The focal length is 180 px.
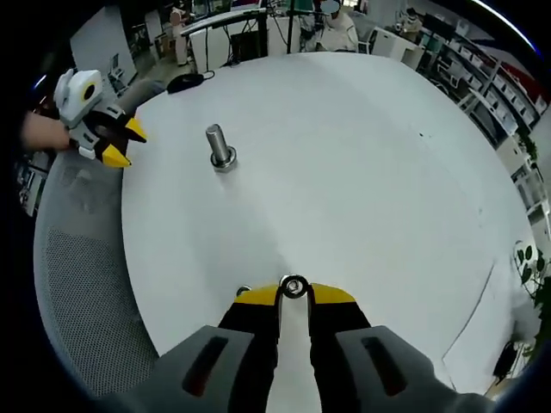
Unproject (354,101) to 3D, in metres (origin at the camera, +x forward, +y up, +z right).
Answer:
(0.328, 0.224, 0.147)

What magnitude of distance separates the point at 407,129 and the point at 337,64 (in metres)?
0.326

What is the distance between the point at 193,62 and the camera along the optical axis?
1692 millimetres

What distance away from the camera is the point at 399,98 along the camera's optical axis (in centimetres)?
36.4

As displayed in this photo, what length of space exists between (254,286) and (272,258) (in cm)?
3.7

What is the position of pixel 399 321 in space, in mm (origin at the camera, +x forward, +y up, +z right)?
(156, -142, 139)

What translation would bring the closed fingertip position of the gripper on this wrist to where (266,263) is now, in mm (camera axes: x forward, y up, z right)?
(61, -8, -33)

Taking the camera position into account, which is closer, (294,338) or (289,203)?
(294,338)

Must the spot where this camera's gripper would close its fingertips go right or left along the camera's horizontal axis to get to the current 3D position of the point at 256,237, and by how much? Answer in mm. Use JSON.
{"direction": "left", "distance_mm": 45}

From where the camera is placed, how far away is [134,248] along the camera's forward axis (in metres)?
0.185

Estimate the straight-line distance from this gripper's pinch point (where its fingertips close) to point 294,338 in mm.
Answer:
89

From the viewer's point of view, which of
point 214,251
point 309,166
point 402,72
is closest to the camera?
point 214,251

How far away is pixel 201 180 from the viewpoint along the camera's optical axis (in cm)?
23.3

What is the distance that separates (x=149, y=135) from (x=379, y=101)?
52.6 centimetres

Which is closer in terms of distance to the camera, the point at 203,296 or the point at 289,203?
the point at 203,296

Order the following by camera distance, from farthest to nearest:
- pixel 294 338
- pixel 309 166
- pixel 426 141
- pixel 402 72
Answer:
pixel 402 72 > pixel 426 141 > pixel 309 166 > pixel 294 338

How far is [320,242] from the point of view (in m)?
0.201

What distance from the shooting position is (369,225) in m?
0.210

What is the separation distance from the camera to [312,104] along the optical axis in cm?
31.3

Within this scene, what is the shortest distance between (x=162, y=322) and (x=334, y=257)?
22.7cm

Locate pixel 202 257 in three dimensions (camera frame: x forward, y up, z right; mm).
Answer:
(188, -60, -96)

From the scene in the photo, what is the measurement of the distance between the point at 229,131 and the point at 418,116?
1.485 feet

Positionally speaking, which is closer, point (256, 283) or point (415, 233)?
point (256, 283)

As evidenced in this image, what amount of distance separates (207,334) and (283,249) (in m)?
0.147

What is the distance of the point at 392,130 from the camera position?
0.965ft

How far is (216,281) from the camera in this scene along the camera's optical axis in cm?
17.8

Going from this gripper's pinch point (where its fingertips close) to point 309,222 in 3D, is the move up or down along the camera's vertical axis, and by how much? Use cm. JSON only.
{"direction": "up", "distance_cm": 3.6}
